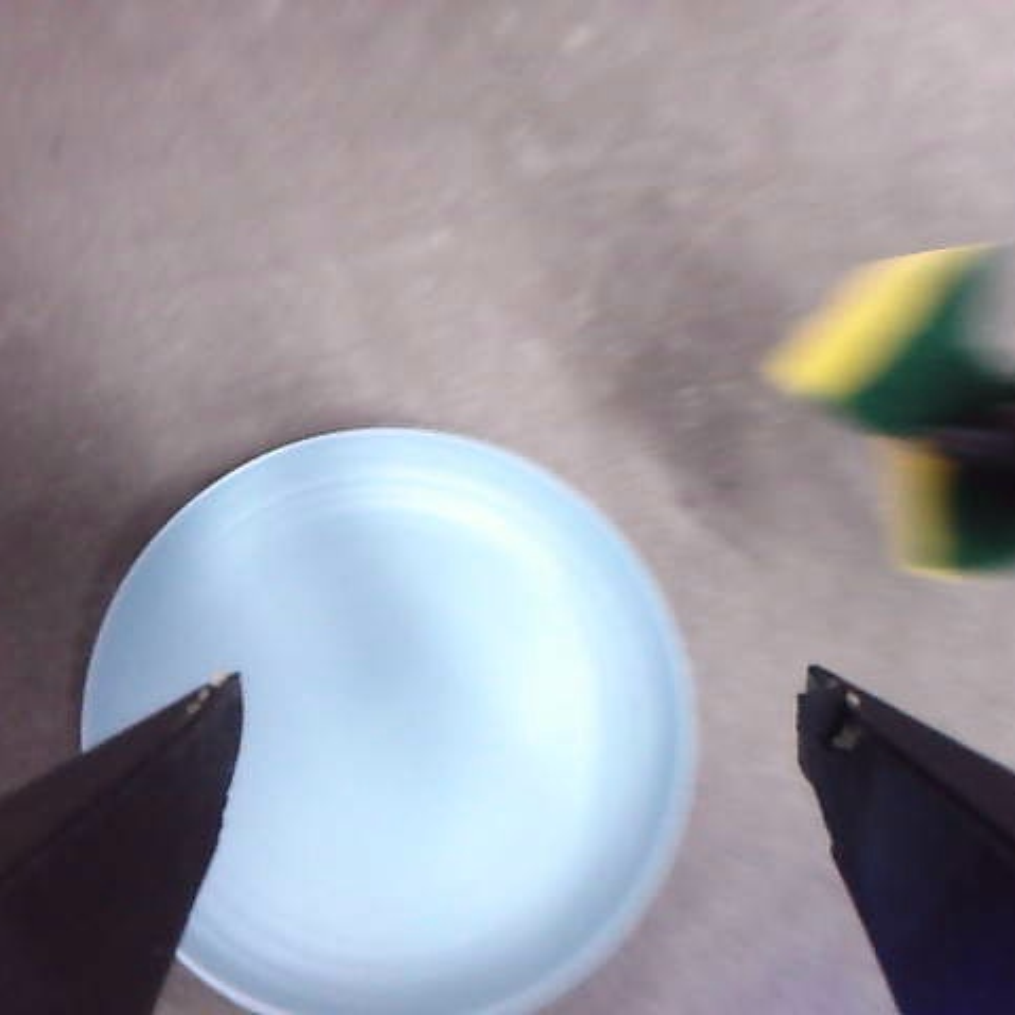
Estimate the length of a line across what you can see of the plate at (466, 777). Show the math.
Real size ≈ 20.5 cm
Opposite edges: (83, 722), (692, 722)
Size in the image = 692 - 83 = 609 px
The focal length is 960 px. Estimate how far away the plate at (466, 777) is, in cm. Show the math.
Distance = focal length × real size / size in the image = 960 × 20.5 / 609 = 32.3 cm
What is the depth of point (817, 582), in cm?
41.5
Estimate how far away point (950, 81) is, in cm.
59.6
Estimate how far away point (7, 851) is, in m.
0.085
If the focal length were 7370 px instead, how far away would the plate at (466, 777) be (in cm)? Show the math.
Distance = focal length × real size / size in the image = 7370 × 20.5 / 609 = 248.1 cm
